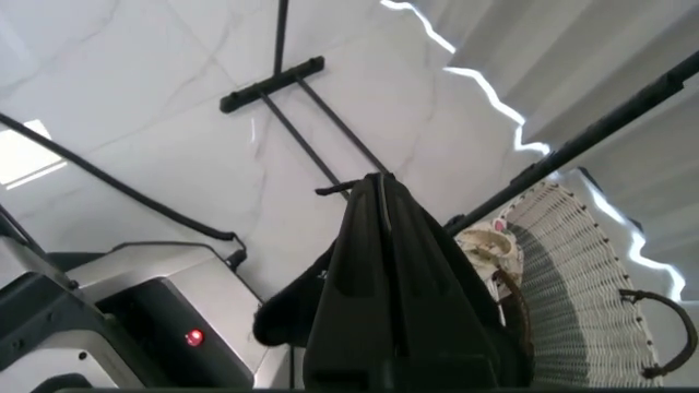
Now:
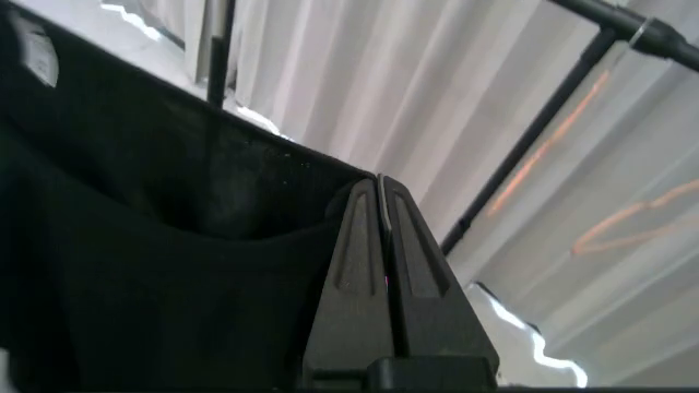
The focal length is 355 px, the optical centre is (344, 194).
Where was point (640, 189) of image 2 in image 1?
out of view
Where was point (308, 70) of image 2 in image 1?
out of view
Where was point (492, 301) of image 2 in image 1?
[592, 191]
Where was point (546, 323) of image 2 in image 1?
[656, 223]
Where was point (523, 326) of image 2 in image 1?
[624, 222]
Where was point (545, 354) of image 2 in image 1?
[642, 254]
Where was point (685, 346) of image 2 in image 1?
out of view
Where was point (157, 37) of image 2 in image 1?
out of view
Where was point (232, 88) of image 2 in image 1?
out of view
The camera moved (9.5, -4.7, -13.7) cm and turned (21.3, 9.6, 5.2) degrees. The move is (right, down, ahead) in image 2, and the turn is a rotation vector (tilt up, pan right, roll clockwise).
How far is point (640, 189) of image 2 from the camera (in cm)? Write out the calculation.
Same point in image 1: out of view, so can't triangulate
Depth by eye ≈ 107.8 cm
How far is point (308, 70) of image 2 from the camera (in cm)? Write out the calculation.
Same point in image 1: out of view, so can't triangulate
Depth by eye ≈ 168.8 cm
